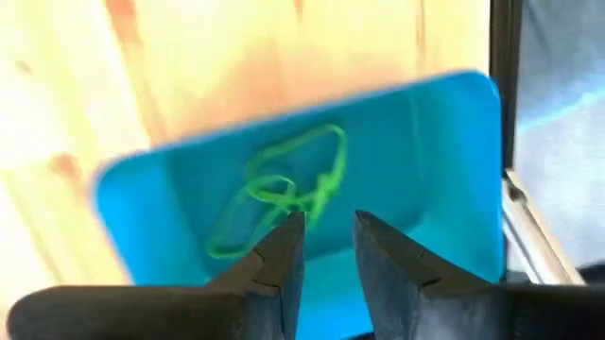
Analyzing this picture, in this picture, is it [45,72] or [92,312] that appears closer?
[92,312]

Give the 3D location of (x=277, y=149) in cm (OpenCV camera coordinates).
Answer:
(-1.8, -1.5, 19.9)

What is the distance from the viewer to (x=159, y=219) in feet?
0.577

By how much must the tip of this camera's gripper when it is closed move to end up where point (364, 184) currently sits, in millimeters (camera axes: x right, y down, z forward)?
(32, -11, 107)

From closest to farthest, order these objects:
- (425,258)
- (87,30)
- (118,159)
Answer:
(425,258), (87,30), (118,159)

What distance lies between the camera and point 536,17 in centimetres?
19.9

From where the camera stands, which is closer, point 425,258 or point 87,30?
point 425,258

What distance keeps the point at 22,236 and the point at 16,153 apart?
0.054 meters

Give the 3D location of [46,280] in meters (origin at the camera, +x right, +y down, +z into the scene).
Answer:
(-0.170, 0.072, 0.201)

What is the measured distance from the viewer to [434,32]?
193 millimetres

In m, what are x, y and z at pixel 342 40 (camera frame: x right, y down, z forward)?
(0.023, -0.081, 0.186)

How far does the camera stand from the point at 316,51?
0.608 feet

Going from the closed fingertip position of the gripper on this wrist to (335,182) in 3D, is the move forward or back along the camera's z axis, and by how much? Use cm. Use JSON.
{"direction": "forward", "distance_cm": 10.2}

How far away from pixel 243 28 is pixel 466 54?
0.473 ft

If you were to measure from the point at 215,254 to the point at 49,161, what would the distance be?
4.51 inches

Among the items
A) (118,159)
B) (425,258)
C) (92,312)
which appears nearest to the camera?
(92,312)

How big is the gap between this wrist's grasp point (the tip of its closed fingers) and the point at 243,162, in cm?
10.5

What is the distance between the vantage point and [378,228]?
8.8cm

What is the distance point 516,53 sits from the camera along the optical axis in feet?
0.666

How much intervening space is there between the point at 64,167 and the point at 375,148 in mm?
195

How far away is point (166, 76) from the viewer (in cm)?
17.7

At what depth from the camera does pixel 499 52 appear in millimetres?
203

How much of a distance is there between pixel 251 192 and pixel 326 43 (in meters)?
0.105

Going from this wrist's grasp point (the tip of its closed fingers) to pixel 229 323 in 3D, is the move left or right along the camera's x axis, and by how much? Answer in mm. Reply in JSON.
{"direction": "left", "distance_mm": 19}

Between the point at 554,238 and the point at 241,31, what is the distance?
242 mm

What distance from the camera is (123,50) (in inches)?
6.66

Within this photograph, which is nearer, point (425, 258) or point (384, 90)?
point (425, 258)
